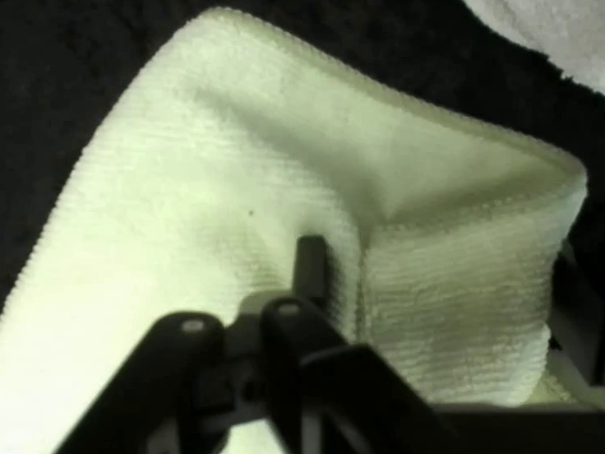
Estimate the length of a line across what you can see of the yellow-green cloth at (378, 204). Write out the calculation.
Physical size ≈ 16.0 cm
Edges: (28, 259), (584, 173)
Apparent size = sqrt((584 - 28)^2 + (259 - 173)^2) = 563 px
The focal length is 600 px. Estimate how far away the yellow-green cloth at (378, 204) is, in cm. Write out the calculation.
Depth = focal length * physical size / apparent size = 600 * 16.0 / 563 = 17.1 cm
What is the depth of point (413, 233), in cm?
15.9
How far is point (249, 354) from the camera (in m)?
0.116
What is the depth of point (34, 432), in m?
0.185
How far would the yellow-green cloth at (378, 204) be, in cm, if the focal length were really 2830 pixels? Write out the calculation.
Depth = focal length * physical size / apparent size = 2830 * 16.0 / 563 = 80.4 cm
